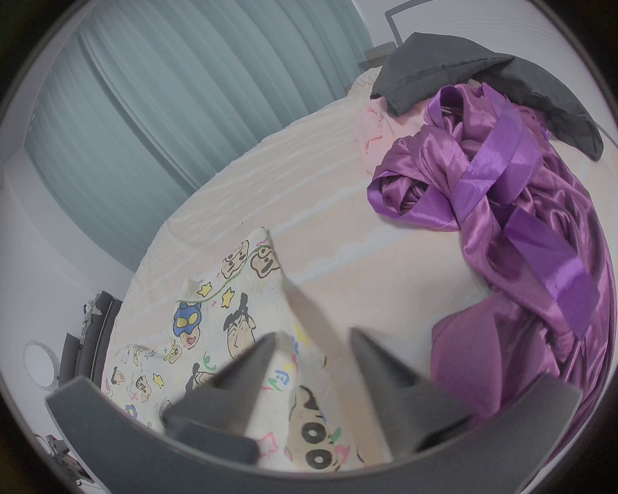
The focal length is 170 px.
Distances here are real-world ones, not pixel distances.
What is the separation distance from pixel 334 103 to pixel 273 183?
728 millimetres

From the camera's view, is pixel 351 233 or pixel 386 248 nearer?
pixel 386 248

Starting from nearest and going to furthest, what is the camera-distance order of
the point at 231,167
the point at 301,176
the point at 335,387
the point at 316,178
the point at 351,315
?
the point at 335,387, the point at 351,315, the point at 316,178, the point at 301,176, the point at 231,167

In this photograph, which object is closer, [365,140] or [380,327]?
[380,327]

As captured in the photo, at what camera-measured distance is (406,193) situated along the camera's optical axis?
0.11 meters

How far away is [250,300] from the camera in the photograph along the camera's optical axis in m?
0.13

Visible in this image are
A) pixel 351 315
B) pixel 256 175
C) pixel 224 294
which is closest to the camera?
pixel 351 315

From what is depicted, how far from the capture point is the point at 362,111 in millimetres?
241

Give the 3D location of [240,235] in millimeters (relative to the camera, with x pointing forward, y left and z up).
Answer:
(234, 101, 18)

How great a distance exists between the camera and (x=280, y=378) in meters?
0.08

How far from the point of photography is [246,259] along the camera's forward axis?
6.82 inches

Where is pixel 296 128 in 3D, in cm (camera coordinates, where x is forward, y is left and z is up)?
(56.3, 4.7, 45.9)

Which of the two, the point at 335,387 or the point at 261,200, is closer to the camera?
the point at 335,387

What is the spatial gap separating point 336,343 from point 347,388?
28 mm

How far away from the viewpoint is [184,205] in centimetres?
80.8

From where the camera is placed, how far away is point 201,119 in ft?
2.72

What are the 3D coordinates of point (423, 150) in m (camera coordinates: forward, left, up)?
(0.089, -0.077, 0.065)

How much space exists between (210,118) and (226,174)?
0.67 metres

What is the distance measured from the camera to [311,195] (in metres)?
0.21

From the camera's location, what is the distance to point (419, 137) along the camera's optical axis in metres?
0.09

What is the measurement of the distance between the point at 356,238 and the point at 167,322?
0.30 metres

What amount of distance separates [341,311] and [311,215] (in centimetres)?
11.0

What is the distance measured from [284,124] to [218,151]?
1.682 ft
